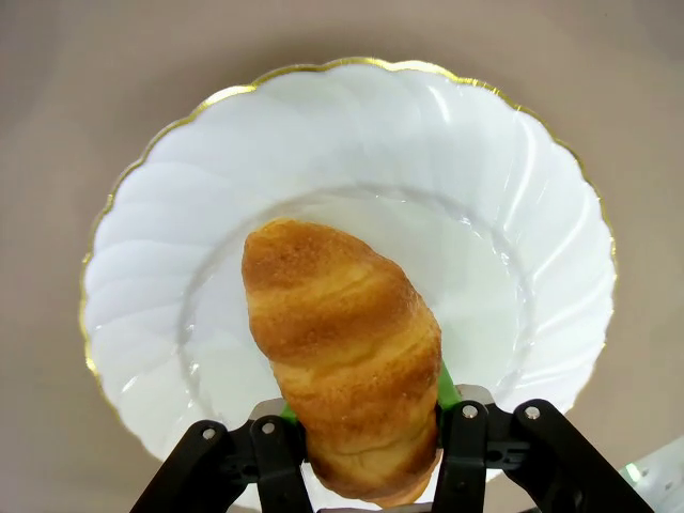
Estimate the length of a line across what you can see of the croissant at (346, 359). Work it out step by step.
Actual size ≈ 5.1 cm
Edges: (280, 390), (435, 320)
Size in pixels = √((435 − 280)² + (390 − 320)²) = 170 px
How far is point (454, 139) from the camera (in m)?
0.111
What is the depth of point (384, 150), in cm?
11.2
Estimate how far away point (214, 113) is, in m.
0.101
